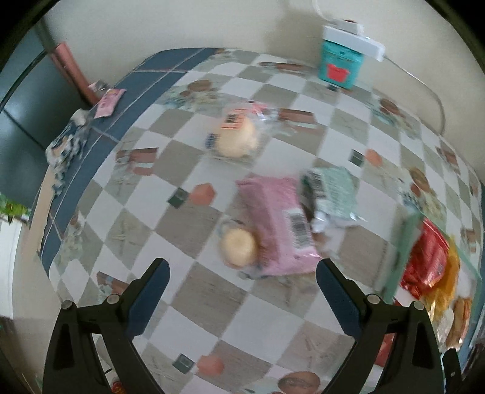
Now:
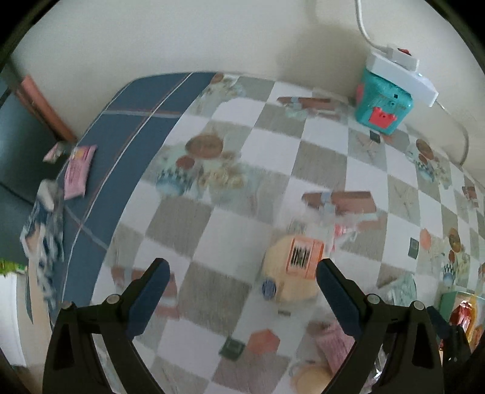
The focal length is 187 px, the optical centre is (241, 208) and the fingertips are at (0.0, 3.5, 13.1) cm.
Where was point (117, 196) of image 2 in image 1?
[135, 112]
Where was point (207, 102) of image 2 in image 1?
[208, 64]
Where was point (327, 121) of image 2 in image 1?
[291, 76]
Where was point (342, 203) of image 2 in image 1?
[283, 114]
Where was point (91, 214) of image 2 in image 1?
[113, 126]
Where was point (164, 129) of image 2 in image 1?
[175, 78]
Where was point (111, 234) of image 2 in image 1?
[123, 133]
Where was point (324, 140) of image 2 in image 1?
[283, 84]
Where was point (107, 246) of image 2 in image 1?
[118, 141]
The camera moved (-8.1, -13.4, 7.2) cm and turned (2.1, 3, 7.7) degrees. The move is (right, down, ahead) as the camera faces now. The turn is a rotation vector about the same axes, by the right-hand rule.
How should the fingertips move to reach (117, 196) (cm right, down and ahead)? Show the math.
Match in image 1: (135, 112)
Lens distortion: too large to triangulate
Depth by eye ≈ 22.0 cm
Right of the camera ≈ -17.6 cm
Down from the camera ≈ -1.7 cm
Offset = (right, down, depth) − fingertips = (-17.6, -1.7, 22.0) − (0.0, 3.5, 13.1) = (-17.6, -5.2, 8.9) cm
Would closing now pinch that exact spot? no
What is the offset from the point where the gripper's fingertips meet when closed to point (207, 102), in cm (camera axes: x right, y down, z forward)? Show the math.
Match in image 1: (208, 64)
Lens distortion: too large to triangulate
Depth by eye ≈ 26.9 cm
Right of the camera ≈ -5.7 cm
Down from the camera ≈ -17.5 cm
Offset = (right, down, depth) − fingertips = (-5.7, -17.5, 26.9) − (0.0, 3.5, 13.1) = (-5.7, -21.0, 13.8) cm
Would closing now pinch that exact spot? no
